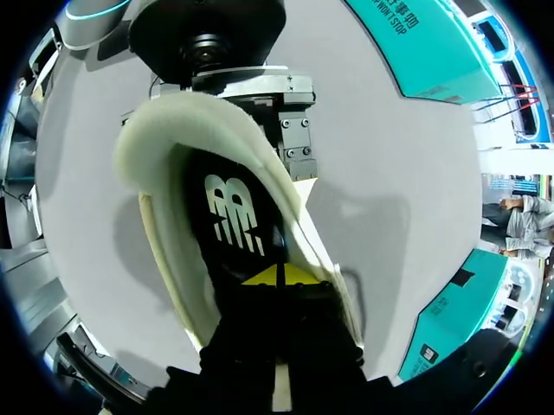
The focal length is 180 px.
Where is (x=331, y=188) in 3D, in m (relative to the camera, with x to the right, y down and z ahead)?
(0.051, -0.011, 0.174)

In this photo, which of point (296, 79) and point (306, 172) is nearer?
point (296, 79)

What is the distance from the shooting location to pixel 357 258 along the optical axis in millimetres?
187

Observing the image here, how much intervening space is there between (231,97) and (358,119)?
14.4 centimetres

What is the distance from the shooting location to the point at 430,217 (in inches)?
8.33

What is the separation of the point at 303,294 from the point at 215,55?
0.13m

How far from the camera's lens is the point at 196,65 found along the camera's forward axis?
0.244ft

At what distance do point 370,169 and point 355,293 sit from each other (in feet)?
0.49

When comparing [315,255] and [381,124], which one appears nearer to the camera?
[315,255]

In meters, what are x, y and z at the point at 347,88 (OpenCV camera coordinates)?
(0.078, -0.126, 0.170)

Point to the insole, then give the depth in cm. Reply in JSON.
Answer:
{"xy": [235, 217], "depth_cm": 11.4}

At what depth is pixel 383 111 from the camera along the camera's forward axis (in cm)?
18.1

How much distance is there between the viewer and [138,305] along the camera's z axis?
0.14 metres

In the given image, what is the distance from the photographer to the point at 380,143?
0.18m

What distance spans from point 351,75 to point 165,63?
19.8cm

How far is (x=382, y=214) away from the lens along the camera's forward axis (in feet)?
0.62

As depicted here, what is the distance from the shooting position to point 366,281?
19.3 centimetres
